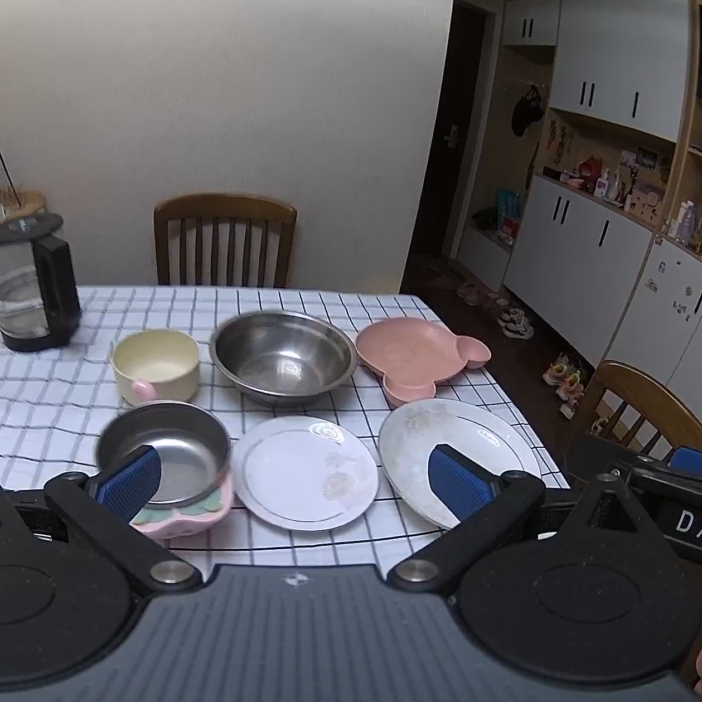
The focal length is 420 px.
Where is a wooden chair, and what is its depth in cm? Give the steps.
Pixel: (224, 238)
Edges: (154, 238), (293, 242)
Size in pixels = sqrt((293 - 154)^2 + (242 - 238)^2) = 139 px
Actual size: about 44.5 cm
Distance = focal length * actual size / size in pixels = 420 * 44.5 / 139 = 134.5 cm
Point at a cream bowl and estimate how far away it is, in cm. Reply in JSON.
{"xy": [156, 364], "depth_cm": 53.6}
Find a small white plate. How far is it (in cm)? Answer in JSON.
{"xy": [305, 470], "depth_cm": 43.1}
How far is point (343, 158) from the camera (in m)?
1.252
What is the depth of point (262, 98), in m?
1.106
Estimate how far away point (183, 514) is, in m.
0.300
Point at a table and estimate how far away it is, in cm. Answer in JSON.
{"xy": [20, 400], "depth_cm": 45.2}
